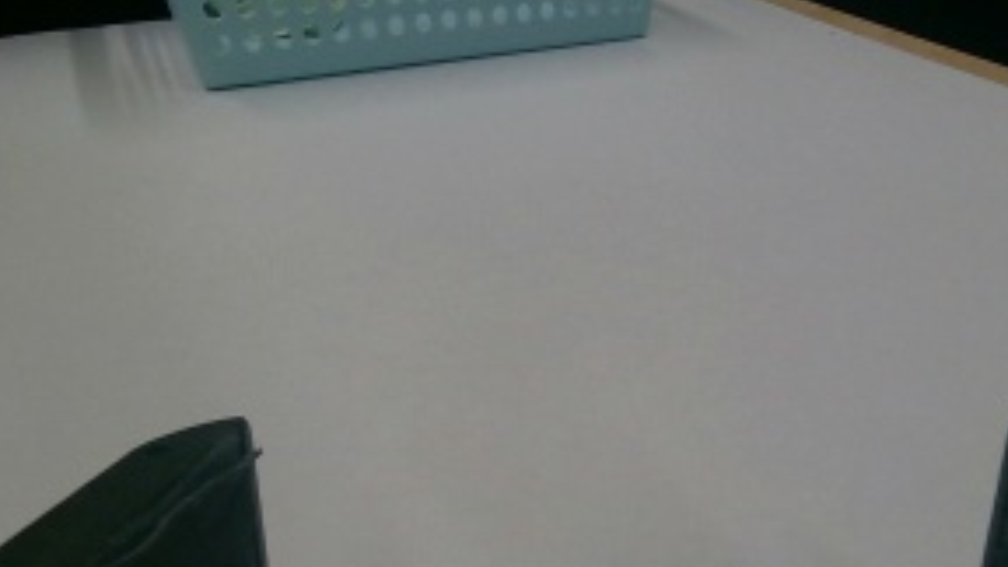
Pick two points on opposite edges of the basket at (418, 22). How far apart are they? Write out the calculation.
True size ~ 26.6 cm
Edge pixels: (183, 33), (645, 33)
Size in the image = 645 - 183 = 462 px
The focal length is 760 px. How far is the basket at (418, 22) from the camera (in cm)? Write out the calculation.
Distance = focal length * true size / size in the image = 760 * 26.6 / 462 = 43.8 cm
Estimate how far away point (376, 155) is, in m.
0.335
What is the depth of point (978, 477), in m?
0.193
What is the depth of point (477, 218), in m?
0.294
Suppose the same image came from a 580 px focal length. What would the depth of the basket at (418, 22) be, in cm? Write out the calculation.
Distance = focal length * true size / size in the image = 580 * 26.6 / 462 = 33.4 cm
